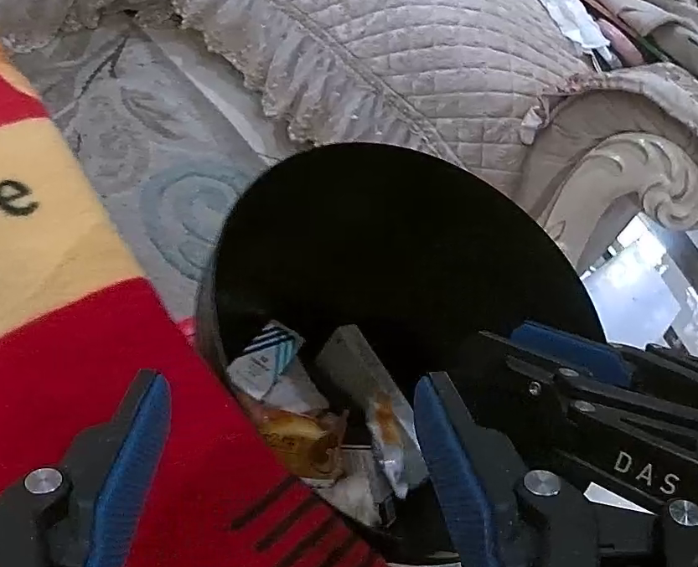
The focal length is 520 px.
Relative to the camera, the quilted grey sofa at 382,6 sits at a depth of 649 mm.
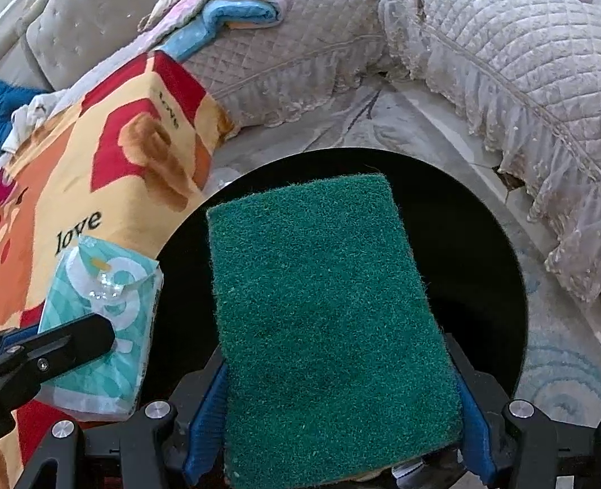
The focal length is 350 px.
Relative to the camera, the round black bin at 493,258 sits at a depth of 142 mm.
